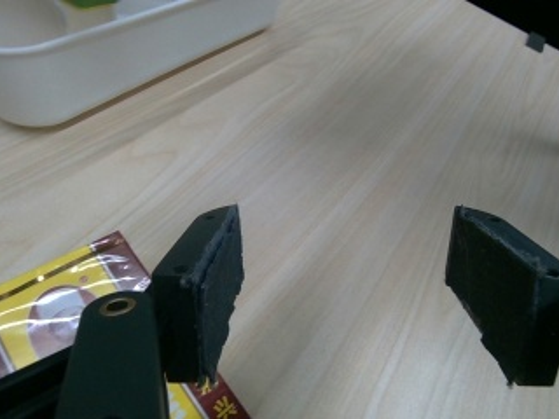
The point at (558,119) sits 13.0 in from the camera.
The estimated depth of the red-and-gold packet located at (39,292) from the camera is 5.3 in.
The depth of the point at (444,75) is 13.1 in.
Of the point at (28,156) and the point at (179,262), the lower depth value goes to the point at (179,262).
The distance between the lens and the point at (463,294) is 3.6 in.
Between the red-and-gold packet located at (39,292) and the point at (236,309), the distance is 2.9 in.
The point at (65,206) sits 7.2 in from the camera.
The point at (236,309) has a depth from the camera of 6.7 in.
